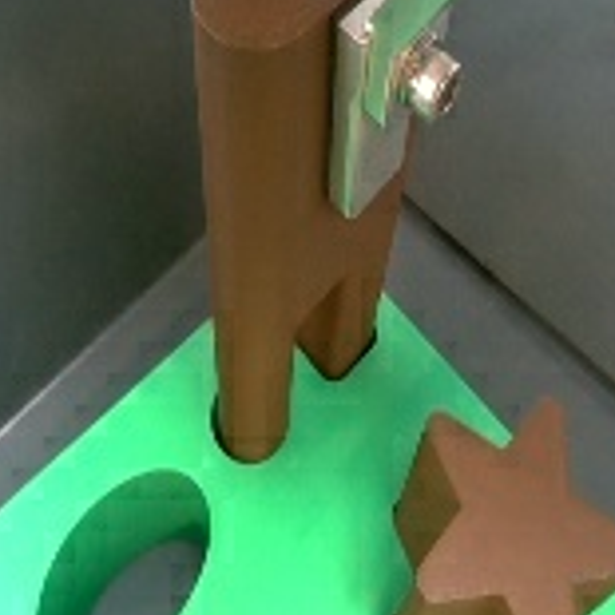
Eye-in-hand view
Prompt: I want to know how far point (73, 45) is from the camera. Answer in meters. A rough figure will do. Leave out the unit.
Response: 0.23

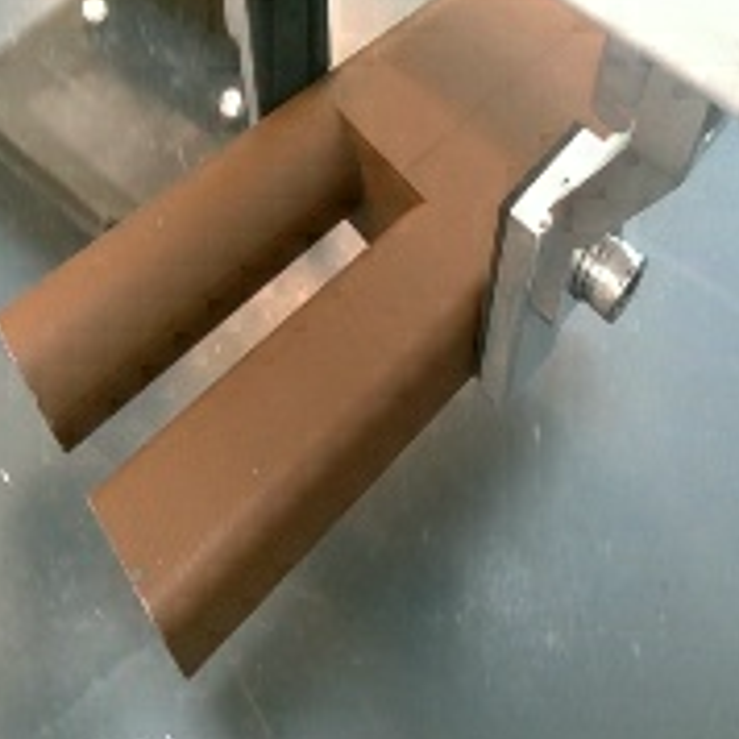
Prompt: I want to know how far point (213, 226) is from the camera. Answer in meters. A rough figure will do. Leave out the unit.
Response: 0.14

